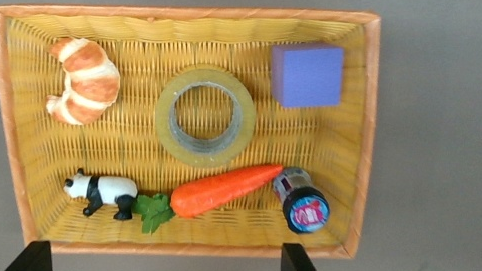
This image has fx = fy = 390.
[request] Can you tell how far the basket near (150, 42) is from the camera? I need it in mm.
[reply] Roughly 453 millimetres
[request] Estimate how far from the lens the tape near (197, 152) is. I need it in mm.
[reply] Roughly 442 millimetres
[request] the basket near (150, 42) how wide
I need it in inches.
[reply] Roughly 11.0 inches
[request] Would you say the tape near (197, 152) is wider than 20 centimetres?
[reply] No
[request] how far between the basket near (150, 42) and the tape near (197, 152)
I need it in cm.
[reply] Roughly 13.9 centimetres
